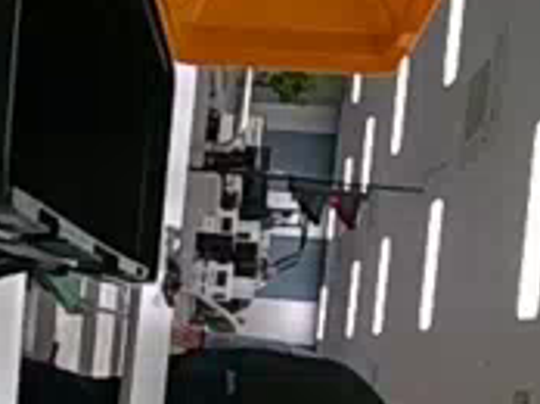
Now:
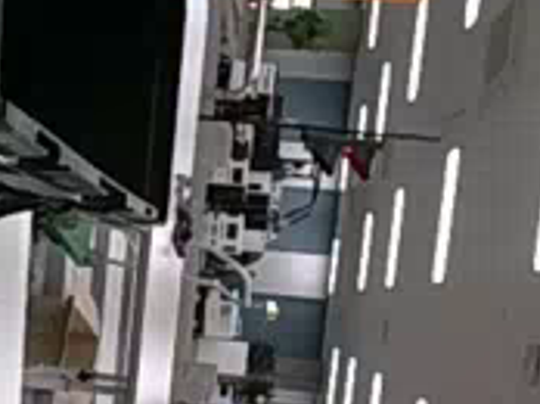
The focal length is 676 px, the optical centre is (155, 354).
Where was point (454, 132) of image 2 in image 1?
[437, 183]
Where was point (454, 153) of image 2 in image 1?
[437, 204]
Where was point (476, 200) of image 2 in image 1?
[459, 250]
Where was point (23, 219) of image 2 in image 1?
[19, 278]
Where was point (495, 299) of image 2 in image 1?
[480, 347]
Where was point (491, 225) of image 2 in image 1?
[475, 274]
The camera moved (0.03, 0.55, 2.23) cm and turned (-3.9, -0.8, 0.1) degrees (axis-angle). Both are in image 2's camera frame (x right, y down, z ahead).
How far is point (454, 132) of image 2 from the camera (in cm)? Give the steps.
Match in image 1: (437, 183)
Lens distortion: small
With the camera's turn undone = (437, 183) rotated by (3.9, 0.8, -0.1) degrees = (454, 131)
Parallax in y = 131 - 132 = -1 px, too small to triangulate
Depth ~ 642.0 cm
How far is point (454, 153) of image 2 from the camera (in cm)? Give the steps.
Match in image 1: (437, 204)
Lens distortion: small
With the camera's turn undone = (437, 204) rotated by (3.9, 0.8, -0.1) degrees = (453, 153)
Parallax in x = 453 - 454 = -1 px, too small to triangulate
Depth ~ 629.8 cm
